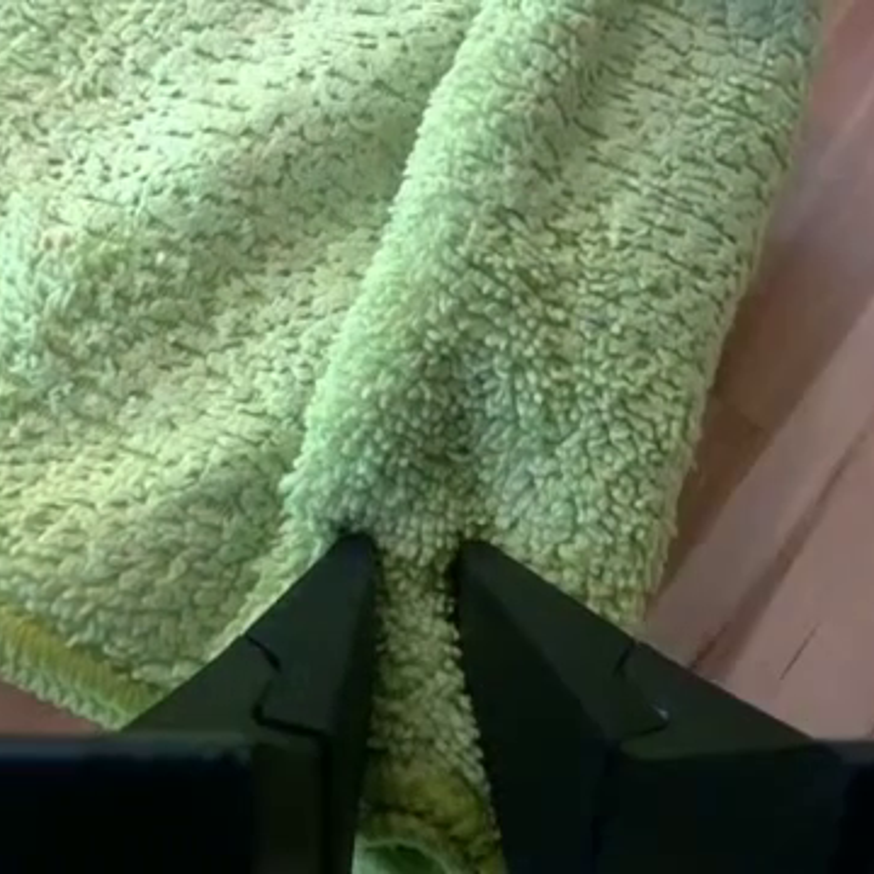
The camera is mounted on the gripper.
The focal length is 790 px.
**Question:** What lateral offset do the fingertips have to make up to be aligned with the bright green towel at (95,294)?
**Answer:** 4.5 cm left

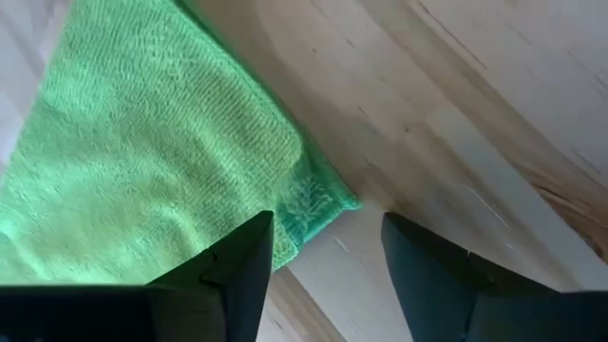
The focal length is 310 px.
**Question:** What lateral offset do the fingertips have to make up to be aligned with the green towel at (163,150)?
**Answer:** 7.1 cm left

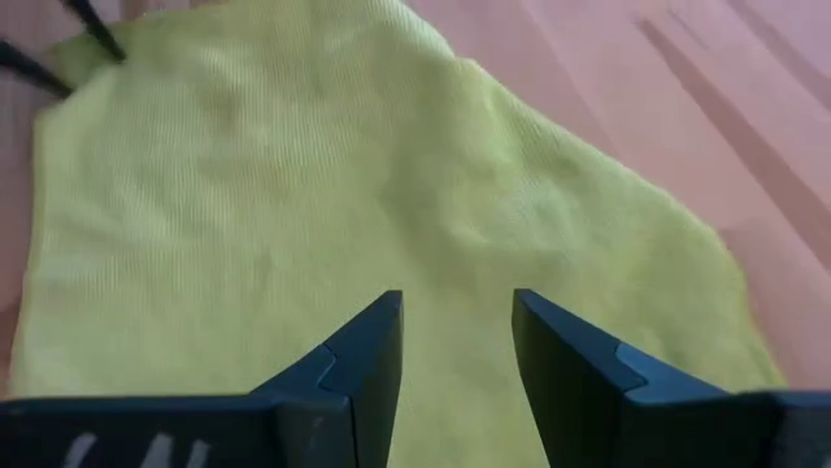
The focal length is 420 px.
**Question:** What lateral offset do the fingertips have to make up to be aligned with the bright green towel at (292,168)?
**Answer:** 6.6 cm left

